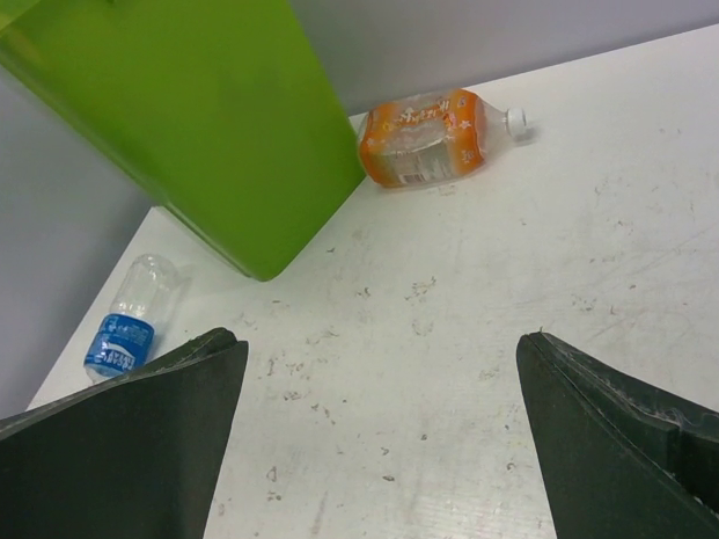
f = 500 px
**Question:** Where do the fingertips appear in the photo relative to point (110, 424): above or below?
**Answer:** Above.

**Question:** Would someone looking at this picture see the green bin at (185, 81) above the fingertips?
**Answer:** Yes.

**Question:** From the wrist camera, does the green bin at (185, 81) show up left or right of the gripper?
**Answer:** Left.

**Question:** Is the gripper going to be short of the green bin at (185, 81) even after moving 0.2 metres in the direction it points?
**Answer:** Yes.

